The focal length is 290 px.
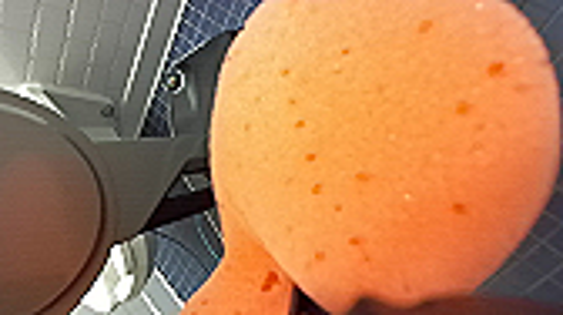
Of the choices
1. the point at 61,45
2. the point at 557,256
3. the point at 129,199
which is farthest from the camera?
the point at 61,45

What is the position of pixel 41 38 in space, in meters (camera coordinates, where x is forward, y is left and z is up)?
(0.917, 0.732, 0.385)

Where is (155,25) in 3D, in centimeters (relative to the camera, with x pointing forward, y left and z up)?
(110.5, 44.6, 51.2)

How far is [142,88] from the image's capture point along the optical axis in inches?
46.97

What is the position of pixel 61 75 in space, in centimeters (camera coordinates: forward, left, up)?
(100.0, 72.8, 29.2)

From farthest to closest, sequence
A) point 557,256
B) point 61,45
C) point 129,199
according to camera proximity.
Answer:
point 61,45
point 557,256
point 129,199

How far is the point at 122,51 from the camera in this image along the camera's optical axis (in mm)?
1096

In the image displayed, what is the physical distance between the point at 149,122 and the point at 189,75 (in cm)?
60.5

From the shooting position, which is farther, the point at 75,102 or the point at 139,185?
the point at 75,102

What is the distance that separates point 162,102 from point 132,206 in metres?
0.994

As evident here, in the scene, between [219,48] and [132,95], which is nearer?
[219,48]

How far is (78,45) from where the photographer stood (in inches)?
39.03

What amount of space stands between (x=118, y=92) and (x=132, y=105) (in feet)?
0.233

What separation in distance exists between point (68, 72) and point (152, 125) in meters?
0.329

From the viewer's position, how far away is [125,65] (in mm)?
1126

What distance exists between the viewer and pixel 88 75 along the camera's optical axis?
1.057m

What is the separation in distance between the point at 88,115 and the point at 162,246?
557 millimetres

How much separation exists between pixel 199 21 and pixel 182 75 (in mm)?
429

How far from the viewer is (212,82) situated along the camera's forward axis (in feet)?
2.123

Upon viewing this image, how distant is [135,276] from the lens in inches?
26.78

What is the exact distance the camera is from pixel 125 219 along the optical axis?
22.4cm

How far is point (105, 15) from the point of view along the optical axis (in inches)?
39.41

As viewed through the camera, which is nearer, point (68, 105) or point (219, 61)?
point (219, 61)
